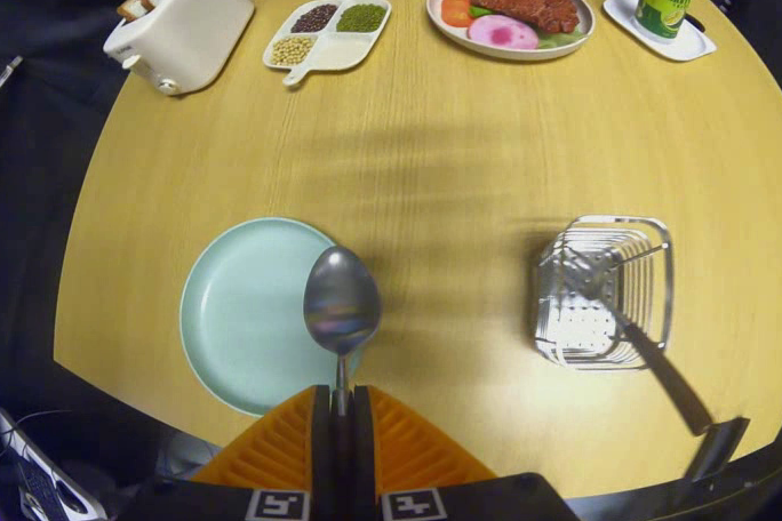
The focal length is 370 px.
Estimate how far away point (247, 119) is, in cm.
42.7
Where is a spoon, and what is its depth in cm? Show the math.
Location: (340, 301)
Edge pixels: (313, 339), (380, 315)
Size in the image = sqrt((380 - 313)**2 + (339 - 315)**2) = 71 px
True size ~ 3.0 cm
Distance = focal length * true size / size in the image = 370 * 3.0 / 71 = 15.6 cm
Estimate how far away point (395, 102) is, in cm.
35.9
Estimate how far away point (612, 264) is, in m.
0.24
